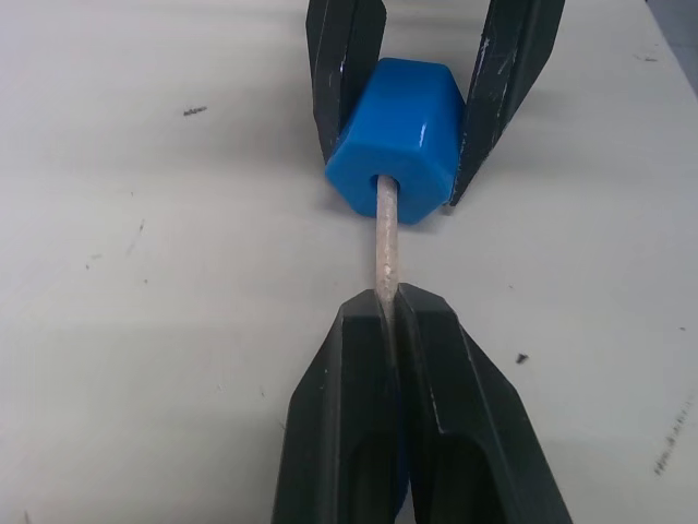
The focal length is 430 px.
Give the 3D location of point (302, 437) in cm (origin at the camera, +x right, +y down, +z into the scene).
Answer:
(-0.7, 2.5, 6.1)

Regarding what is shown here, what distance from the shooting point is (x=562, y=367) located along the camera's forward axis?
93 mm

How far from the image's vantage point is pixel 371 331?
7.1 centimetres

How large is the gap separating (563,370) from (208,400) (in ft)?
0.252

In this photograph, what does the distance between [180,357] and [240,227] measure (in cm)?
3.6

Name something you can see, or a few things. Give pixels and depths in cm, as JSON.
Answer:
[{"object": "blue block", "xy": [395, 139], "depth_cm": 9.5}]

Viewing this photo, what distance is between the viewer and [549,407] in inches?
3.49

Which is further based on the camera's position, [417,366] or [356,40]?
[356,40]

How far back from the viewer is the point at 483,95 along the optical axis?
0.098 metres

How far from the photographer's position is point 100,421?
9.1cm

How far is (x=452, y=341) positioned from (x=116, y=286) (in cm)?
8.5

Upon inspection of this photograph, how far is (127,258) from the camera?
11.2 centimetres

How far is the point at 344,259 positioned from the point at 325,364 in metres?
0.041

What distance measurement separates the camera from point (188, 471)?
85mm

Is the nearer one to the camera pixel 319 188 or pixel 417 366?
pixel 417 366

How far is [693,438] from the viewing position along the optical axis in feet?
0.278

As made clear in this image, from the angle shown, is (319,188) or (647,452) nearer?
(647,452)

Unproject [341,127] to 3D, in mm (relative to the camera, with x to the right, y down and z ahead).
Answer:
(-2, -33, 107)
